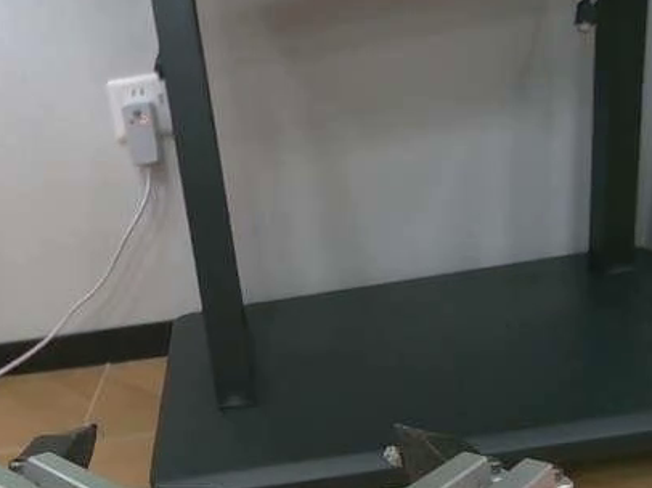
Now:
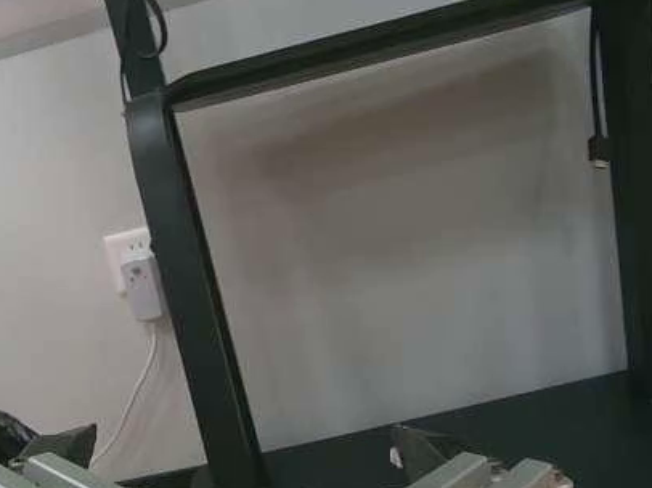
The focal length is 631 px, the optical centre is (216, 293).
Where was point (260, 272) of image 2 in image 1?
[256, 128]
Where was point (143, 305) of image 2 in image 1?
[141, 150]
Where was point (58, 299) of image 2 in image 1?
[59, 141]
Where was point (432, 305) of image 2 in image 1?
[415, 175]
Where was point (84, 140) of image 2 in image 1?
out of view
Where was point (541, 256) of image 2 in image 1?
[522, 134]
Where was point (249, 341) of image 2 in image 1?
[239, 197]
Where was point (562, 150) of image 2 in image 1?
[553, 29]
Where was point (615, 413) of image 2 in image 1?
[573, 278]
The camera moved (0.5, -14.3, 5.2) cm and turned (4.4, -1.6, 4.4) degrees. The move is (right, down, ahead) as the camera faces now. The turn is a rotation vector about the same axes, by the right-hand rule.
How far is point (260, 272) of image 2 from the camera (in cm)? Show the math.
Same point in image 1: (256, 128)
Lens distortion: small
Corrected for the turn = (256, 128) rotated by (-4.4, 1.6, -4.4) degrees = (262, 175)
Shift in y = 175 - 272 = -97 px
Pixels from centre = 175 - 293 = -118 px
Depth = (focal length * move down - pixels from centre * move ahead) / shift = (631 * (-14.3) - (-118) * 5.2) / (-97) = (-9023.3 - (-613.6)) / (-97) = -8409.7 / (-97) = 86.7 cm
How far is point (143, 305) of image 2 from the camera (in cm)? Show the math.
Same point in image 1: (141, 150)
Lens distortion: small
Corrected for the turn = (141, 150) rotated by (-4.4, 1.6, -4.4) degrees = (151, 206)
Shift in y = 206 - 305 = -99 px
Pixels from centre = 206 - 293 = -87 px
Depth = (focal length * move down - pixels from centre * move ahead) / shift = (631 * (-14.3) - (-87) * 5.2) / (-99) = (-9023.3 - (-452.4)) / (-99) = -8570.9 / (-99) = 86.6 cm
